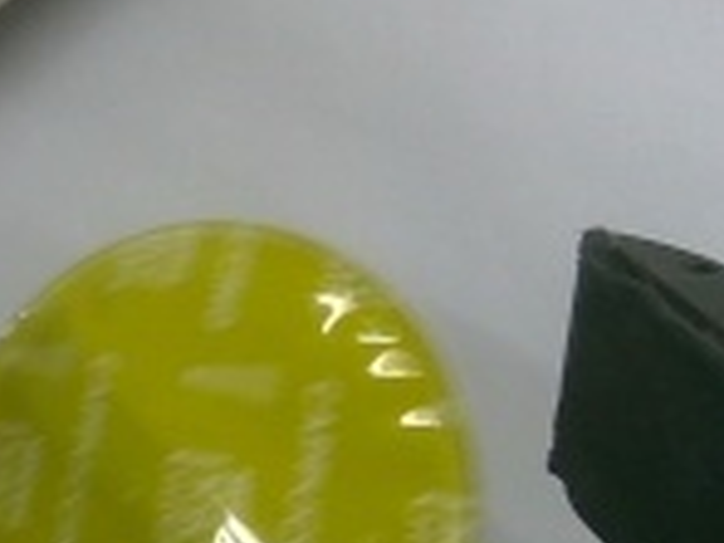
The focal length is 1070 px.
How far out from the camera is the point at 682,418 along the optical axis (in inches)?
3.44

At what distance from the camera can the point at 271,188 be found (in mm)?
156

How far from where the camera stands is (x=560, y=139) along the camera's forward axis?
0.168m

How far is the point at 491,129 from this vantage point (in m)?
0.168

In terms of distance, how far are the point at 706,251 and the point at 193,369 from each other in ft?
0.296

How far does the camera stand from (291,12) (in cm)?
17.3

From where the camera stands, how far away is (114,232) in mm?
148

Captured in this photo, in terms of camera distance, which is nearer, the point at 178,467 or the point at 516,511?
the point at 178,467

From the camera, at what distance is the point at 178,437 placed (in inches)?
3.81

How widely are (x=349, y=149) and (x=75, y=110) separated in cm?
4.2

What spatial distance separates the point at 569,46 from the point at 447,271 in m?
0.048

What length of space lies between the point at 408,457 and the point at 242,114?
3.17 inches

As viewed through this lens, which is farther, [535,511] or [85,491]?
[535,511]

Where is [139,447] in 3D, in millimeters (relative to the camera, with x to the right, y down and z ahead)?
(-21, 16, 97)

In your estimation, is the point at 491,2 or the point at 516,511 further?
the point at 491,2

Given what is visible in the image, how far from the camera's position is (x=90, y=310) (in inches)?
4.04

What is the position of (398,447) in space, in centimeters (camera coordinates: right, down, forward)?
(0.3, 1.5, 9.6)
